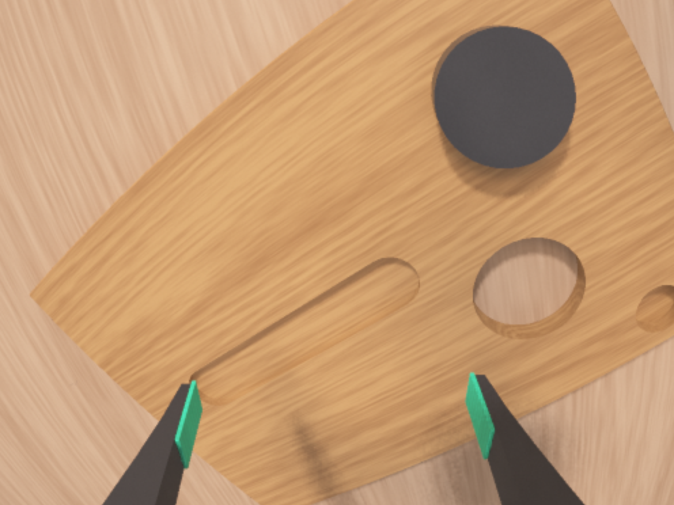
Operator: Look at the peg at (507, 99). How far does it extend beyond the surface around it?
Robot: 10 millimeters.
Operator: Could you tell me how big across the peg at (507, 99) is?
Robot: 36 millimeters.
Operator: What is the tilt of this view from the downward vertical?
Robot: 27°.
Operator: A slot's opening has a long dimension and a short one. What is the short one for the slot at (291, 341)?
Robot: 18 millimeters.
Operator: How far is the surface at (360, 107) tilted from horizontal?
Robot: 0°.
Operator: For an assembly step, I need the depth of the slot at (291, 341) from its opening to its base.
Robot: 4 millimeters.
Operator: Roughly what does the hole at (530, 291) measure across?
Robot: 37 millimeters.
